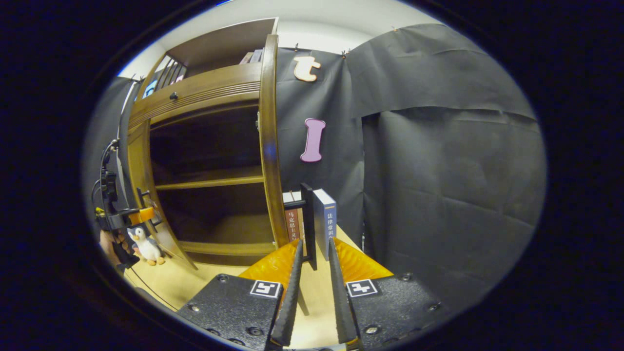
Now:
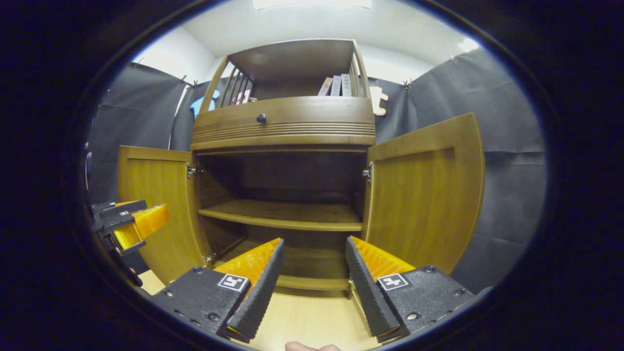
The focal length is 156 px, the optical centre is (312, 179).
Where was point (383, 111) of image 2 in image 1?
[313, 77]
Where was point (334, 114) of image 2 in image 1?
[230, 79]
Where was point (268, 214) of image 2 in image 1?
[189, 180]
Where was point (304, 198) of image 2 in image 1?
[228, 164]
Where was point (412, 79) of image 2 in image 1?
[350, 49]
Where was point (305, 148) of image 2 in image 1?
[204, 112]
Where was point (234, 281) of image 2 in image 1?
on the gripper
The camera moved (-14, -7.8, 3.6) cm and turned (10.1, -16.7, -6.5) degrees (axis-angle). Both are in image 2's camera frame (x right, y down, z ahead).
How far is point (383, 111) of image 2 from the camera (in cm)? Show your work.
Same point in image 1: (313, 77)
Lens distortion: too large to triangulate
Depth by eye ≈ 95.6 cm
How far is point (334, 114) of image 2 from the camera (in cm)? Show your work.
Same point in image 1: (230, 79)
Lens distortion: too large to triangulate
Depth by eye ≈ 33.9 cm
